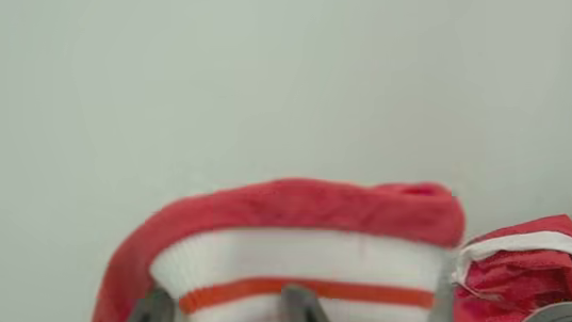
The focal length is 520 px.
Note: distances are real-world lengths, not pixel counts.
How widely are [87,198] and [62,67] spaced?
16.8 cm

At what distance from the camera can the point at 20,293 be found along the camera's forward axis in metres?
0.631

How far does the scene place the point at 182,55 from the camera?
2.402 feet

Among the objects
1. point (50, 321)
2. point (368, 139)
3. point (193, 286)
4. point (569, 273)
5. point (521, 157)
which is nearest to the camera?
point (193, 286)

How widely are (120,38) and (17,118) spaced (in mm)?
165

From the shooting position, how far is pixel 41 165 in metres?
0.631

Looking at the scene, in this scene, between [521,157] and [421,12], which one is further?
[521,157]

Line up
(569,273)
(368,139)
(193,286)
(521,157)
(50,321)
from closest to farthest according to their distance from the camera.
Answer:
(193,286) → (569,273) → (50,321) → (368,139) → (521,157)

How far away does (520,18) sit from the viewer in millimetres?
1165

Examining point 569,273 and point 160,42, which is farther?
point 160,42

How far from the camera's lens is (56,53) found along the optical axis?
0.630 m

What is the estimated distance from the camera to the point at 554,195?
1411mm

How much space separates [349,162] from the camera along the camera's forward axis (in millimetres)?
954

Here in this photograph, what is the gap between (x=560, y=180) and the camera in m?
1.418

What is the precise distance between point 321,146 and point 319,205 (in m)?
0.803

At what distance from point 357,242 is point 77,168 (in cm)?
62.3

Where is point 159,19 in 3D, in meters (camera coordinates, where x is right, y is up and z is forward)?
(-0.165, 0.182, 0.704)

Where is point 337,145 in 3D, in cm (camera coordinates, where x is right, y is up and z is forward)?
(8.6, 2.3, 93.0)

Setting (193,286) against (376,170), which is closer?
(193,286)

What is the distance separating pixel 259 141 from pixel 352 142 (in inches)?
7.66

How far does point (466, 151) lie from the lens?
1146 millimetres

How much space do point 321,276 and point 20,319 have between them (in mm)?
668

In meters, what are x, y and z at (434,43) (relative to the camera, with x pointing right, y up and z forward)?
(0.261, 0.204, 1.025)
